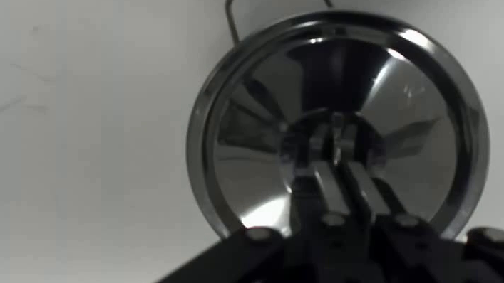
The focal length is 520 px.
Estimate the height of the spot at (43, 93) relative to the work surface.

0.0 centimetres

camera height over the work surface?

24.4 centimetres

